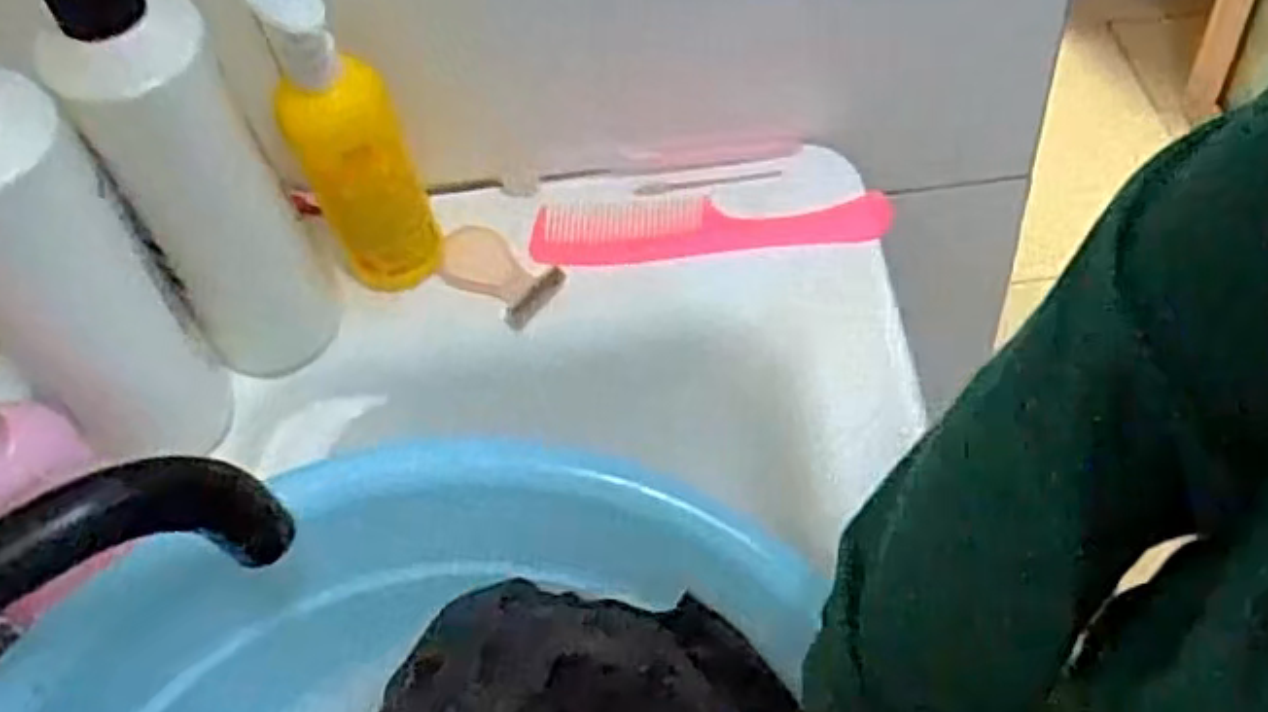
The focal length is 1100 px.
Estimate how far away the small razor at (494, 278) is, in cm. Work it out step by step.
Edges: (444, 235), (547, 305)
Real span across the view ≈ 7.2 cm
Apparent span = √((547 - 444)² + (305 - 235)²) = 125 px
Depth = focal length · real span / apparent span = 1100 · 7.2 / 125 = 63.4 cm
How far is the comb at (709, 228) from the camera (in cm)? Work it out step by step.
Edges: (529, 240), (892, 210)
Real span across the view ≈ 21.6 cm
Apparent span = √((892 - 529)² + (240 - 210)²) = 364 px
Depth = focal length · real span / apparent span = 1100 · 21.6 / 364 = 65.3 cm
